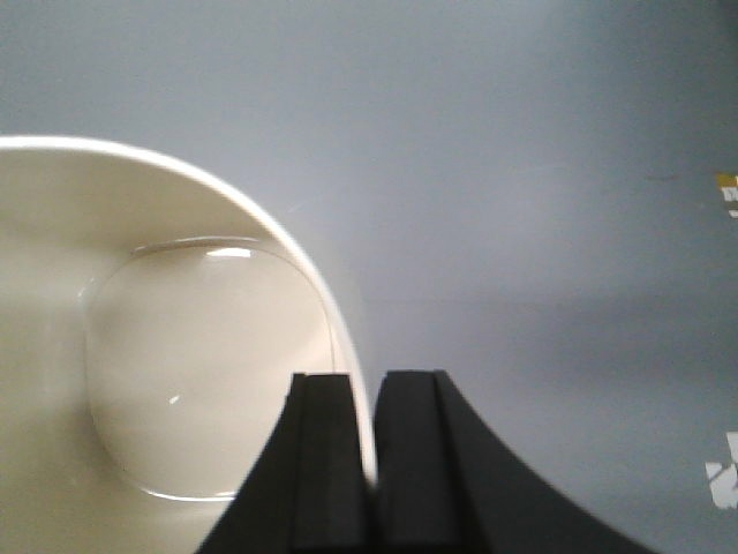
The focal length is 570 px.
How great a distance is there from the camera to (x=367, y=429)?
0.09 m

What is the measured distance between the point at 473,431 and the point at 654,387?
45.17 inches

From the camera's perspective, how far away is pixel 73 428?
0.572 feet

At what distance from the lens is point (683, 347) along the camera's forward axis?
1.10m

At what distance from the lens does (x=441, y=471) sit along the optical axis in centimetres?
8.5

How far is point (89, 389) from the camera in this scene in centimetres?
17.7

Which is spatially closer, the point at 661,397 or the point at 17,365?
the point at 17,365

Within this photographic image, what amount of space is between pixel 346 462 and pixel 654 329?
1170 mm

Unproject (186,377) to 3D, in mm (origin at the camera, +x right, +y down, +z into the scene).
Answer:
(-56, 37, 177)

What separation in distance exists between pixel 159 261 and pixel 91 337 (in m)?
0.03

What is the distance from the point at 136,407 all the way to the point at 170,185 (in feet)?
0.25

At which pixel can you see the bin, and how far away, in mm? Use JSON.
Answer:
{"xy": [173, 382], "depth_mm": 177}

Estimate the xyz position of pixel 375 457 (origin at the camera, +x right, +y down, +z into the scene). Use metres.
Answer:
(0.001, 0.031, 0.090)

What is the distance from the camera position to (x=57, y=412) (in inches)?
6.78

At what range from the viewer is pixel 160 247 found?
172mm

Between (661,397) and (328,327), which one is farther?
(661,397)

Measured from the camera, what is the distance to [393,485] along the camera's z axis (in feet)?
0.27
